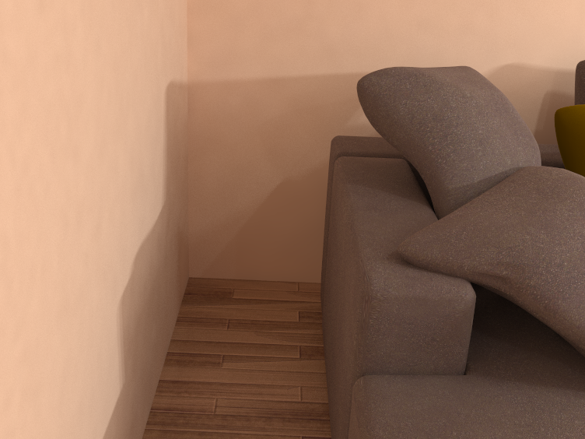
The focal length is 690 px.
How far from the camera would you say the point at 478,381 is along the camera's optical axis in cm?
157

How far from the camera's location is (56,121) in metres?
1.17

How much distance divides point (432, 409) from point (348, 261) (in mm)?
469

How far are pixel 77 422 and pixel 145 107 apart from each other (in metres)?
0.92

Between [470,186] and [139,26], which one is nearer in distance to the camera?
[139,26]

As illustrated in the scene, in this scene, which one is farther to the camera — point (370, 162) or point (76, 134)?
point (370, 162)

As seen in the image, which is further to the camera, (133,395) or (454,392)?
(133,395)

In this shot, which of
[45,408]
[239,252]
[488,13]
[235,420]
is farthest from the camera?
[239,252]

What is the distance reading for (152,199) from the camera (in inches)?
84.0

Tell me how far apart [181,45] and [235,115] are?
1.29 ft

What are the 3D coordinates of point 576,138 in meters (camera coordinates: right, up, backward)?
(0.92, 0.26, -2.27)

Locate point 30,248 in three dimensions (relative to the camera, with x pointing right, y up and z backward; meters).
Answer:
(-0.41, -0.05, -1.08)

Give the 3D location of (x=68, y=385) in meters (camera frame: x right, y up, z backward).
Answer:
(-0.43, -0.32, -1.32)

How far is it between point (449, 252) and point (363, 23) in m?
1.40

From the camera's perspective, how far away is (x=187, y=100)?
9.20 ft

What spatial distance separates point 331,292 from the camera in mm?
2289

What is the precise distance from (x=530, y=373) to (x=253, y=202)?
163 cm

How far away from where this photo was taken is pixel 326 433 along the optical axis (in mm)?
2210

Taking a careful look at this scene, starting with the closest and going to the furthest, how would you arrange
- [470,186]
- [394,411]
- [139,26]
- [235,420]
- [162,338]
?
[394,411] < [139,26] < [470,186] < [235,420] < [162,338]

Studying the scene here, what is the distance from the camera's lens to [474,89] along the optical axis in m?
2.13

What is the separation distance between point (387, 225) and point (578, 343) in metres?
0.56

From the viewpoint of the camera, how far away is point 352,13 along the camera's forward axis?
8.84ft

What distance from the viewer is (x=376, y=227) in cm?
183
